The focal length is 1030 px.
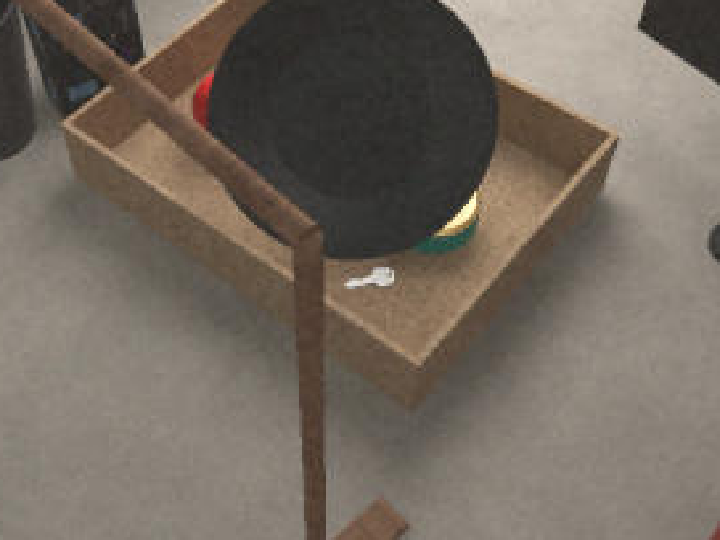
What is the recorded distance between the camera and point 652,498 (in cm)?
80.4

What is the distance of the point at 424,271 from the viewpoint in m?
0.915

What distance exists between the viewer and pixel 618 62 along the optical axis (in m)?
1.076

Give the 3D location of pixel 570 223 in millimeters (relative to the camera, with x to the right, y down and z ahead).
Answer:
(187, -42, 945)

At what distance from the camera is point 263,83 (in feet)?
2.833

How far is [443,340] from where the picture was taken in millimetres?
794

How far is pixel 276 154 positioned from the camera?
0.887m

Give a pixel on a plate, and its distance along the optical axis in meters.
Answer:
(358,109), 0.877 meters

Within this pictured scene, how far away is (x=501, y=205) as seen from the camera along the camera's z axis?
960 millimetres

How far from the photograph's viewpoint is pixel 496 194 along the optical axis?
96.7 centimetres
